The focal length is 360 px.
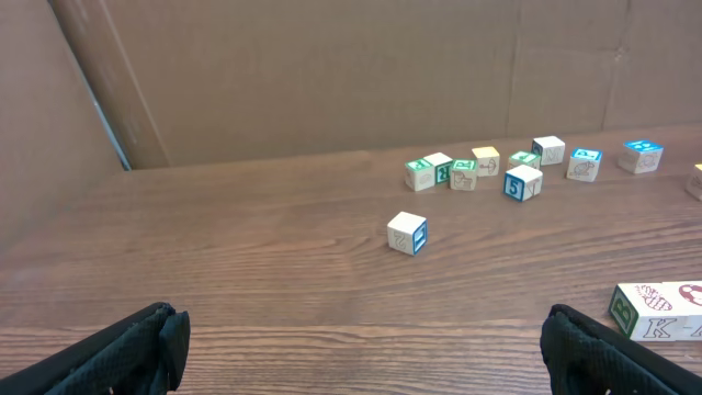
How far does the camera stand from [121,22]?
1.942 feet

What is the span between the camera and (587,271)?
31.5cm

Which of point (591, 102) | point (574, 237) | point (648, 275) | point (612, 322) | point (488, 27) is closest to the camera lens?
point (612, 322)

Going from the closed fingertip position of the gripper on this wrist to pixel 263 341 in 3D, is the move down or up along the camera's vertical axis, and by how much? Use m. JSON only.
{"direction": "down", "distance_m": 0.085}

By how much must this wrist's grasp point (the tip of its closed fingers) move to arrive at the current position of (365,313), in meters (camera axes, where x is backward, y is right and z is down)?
(-0.213, 0.013, 0.065)

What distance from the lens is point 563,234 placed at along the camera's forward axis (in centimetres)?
36.2

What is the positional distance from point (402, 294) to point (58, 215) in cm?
56.9

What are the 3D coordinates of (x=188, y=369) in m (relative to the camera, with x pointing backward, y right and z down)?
(-0.281, -0.131, 0.136)

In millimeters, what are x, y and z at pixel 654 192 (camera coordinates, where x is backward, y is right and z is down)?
(-402, 345, -7)

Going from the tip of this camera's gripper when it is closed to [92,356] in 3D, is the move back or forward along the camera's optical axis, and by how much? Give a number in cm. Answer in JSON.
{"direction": "back", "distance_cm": 2.6}

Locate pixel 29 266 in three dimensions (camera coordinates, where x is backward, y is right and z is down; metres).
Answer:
(-0.446, -0.409, 0.085)

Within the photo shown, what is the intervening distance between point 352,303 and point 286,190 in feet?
0.835

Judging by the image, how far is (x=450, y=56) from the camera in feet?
1.758

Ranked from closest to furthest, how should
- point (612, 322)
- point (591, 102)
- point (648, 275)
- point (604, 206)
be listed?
point (612, 322) < point (648, 275) < point (604, 206) < point (591, 102)

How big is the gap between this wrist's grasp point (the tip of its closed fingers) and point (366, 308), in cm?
22.7

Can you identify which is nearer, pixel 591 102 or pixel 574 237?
pixel 574 237

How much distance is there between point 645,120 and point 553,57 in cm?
18.5

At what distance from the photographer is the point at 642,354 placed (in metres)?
0.066

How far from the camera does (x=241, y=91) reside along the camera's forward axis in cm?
61.6

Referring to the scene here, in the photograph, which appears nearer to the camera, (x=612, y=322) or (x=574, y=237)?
(x=612, y=322)

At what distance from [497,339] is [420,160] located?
0.856 ft

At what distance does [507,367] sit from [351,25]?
1.593 feet

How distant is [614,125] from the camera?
559 millimetres

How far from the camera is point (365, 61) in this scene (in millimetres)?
558

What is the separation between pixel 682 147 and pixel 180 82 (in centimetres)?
78.3

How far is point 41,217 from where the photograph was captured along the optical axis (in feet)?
1.857
